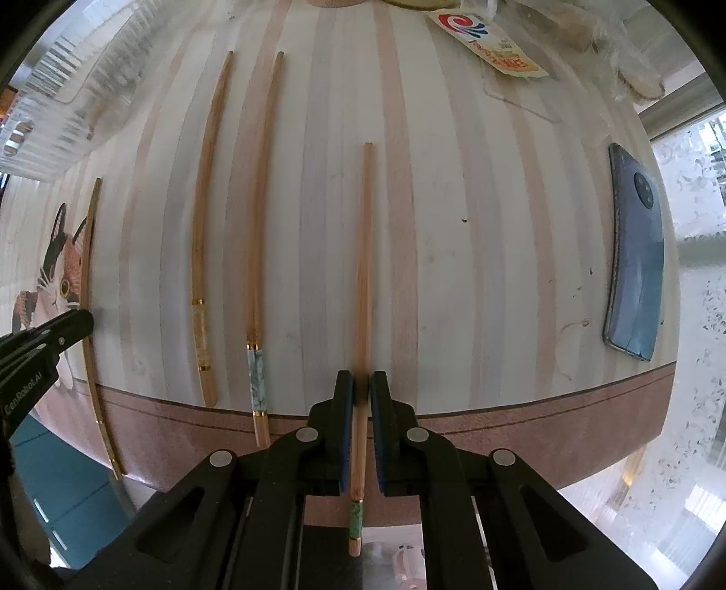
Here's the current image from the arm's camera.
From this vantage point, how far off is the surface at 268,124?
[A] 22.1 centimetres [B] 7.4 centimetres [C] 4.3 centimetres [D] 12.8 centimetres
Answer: D
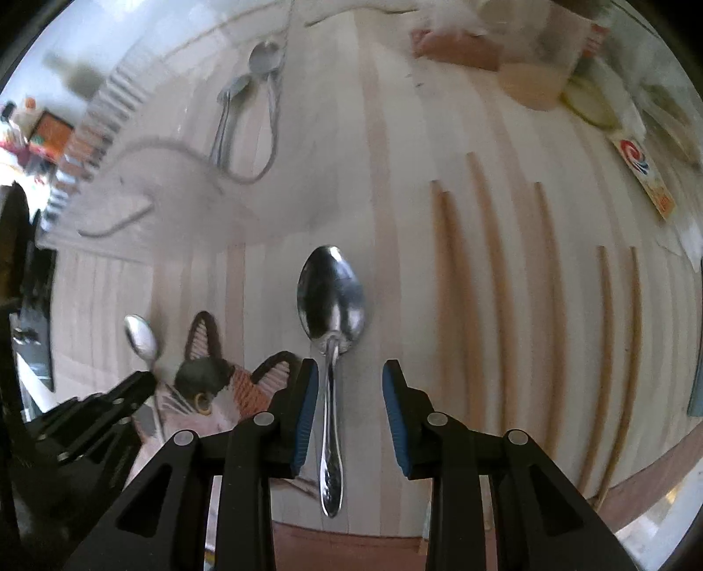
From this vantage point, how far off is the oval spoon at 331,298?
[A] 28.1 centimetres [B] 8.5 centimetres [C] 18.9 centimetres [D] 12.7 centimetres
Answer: D
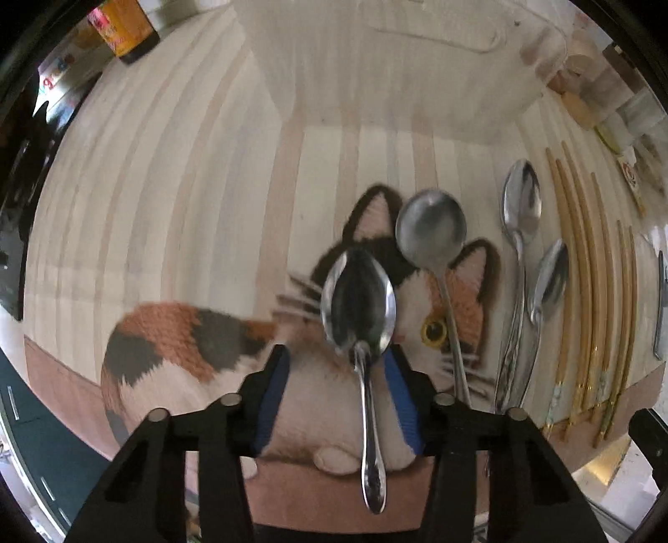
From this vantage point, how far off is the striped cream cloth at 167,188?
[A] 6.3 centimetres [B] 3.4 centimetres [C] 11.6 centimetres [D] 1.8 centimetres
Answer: C
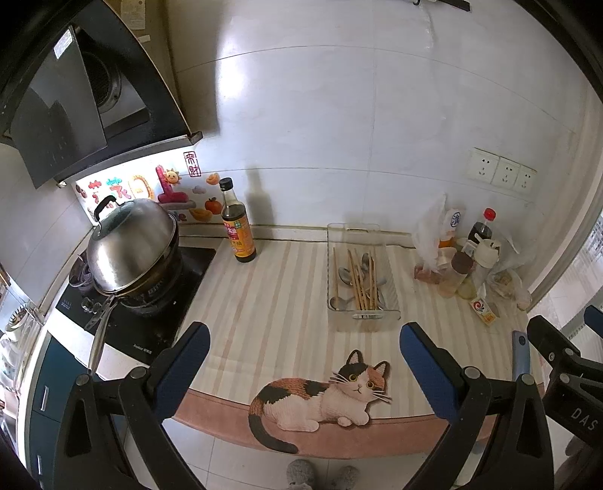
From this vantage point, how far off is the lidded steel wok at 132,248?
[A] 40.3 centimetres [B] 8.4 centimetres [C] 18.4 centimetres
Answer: A
